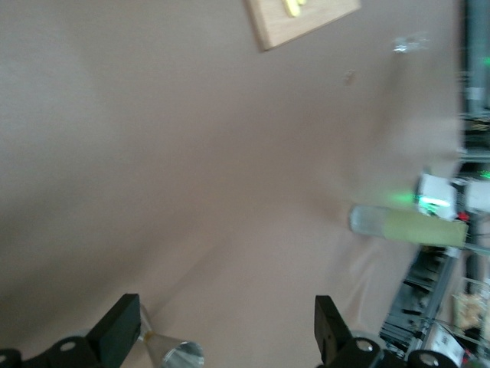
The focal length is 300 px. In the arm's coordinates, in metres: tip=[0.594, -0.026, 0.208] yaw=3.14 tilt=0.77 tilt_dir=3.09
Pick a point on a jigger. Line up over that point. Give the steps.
Jigger: pixel (172, 355)
Where the gripper would land: (98, 229)
Offset right in the image: about 0.025 m
Offset up in the image: about -0.109 m
Image right, in the arm's axes = (cos(yaw), sin(yaw)) = (cos(3.14), sin(3.14)) = (-1.000, 0.002)
Image up, in the arm's axes = (-sin(yaw), cos(yaw)) = (-0.002, -1.000)
Move = offset right * image right + offset up * image up = 0.025 * (-1.000, 0.002) + (-0.109) * (-0.002, -1.000) = (-0.025, 0.109) m
Target = tip + move = (0.594, -0.026) + (-0.025, 0.109) = (0.569, 0.083) m
Length of the move = sqrt((-0.025)^2 + 0.109^2) = 0.112 m
Lined up before the move (within 0.02 m)? 0.112 >= 0.02, so no
